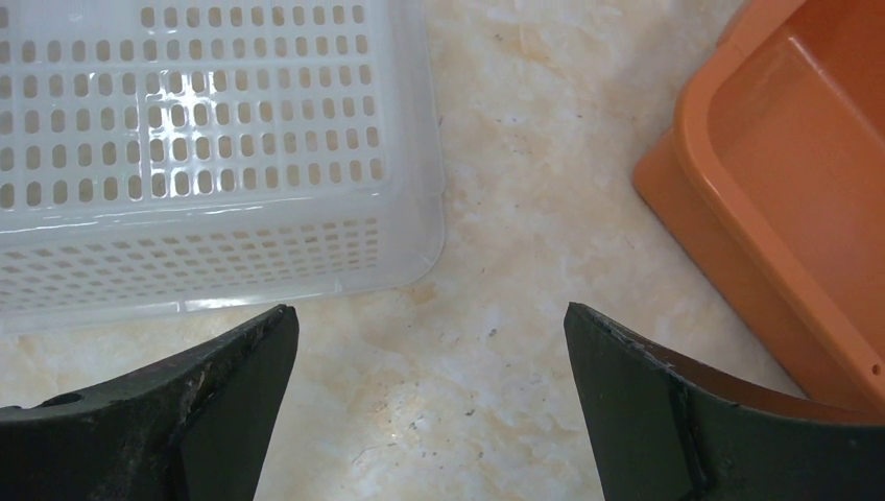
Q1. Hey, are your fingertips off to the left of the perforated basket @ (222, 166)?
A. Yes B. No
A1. B

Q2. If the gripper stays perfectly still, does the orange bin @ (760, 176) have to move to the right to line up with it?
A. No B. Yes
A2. A

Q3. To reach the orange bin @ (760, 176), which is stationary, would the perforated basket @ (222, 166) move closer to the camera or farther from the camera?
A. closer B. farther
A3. B

